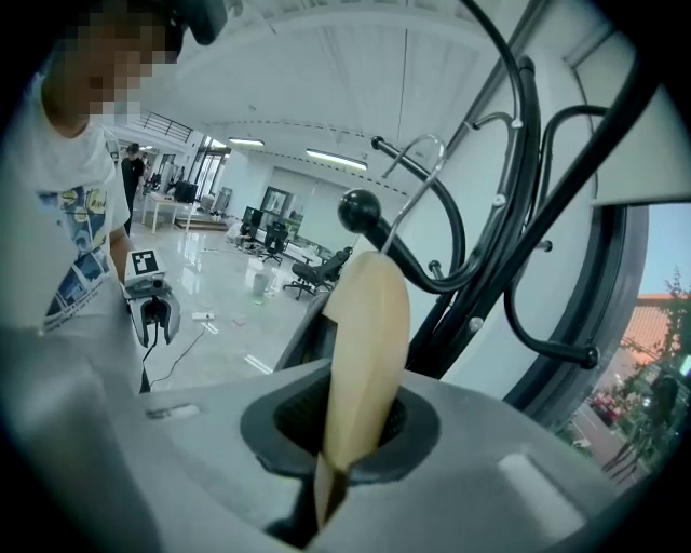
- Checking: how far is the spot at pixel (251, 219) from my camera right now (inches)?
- 167.8 in.
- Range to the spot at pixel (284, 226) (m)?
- 3.437 m.
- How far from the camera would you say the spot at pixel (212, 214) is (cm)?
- 470.8 cm.
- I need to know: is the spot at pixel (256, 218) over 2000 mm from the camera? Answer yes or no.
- Yes.
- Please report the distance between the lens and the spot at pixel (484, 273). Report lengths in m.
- 0.107 m.
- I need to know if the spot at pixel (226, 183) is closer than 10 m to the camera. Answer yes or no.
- Yes.
